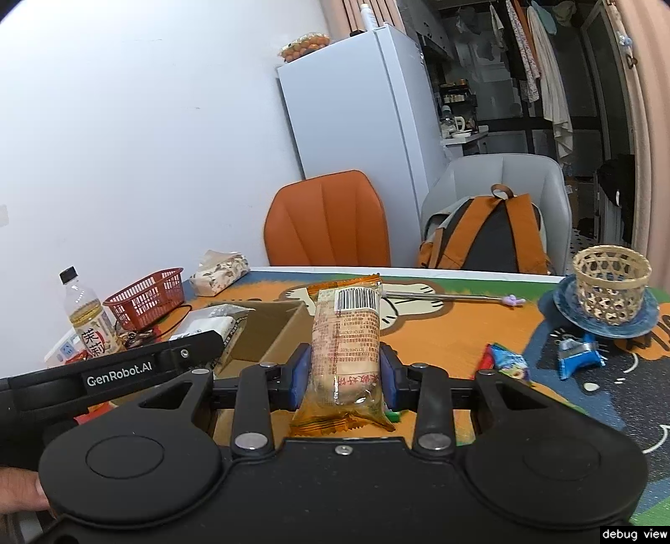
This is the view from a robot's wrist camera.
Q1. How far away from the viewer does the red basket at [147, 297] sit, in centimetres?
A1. ~60.6cm

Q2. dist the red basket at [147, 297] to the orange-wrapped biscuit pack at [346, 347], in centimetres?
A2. ~64.5cm

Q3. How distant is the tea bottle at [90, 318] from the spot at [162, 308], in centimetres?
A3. ~30.0cm

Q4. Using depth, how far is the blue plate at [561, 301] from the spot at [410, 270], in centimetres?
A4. ~30.3cm

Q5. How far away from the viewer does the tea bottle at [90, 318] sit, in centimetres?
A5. ~36.1cm

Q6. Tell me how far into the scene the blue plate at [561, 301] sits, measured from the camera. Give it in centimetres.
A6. ~32.9cm

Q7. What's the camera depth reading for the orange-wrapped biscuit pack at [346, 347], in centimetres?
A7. ~13.7cm

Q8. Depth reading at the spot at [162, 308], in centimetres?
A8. ~65.8cm

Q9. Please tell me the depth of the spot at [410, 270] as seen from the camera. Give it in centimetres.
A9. ~58.7cm

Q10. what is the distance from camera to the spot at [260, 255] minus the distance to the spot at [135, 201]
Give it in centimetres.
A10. ~42.0cm

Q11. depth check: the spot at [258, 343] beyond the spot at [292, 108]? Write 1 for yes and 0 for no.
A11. 0

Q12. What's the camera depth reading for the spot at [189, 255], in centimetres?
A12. ~93.0cm

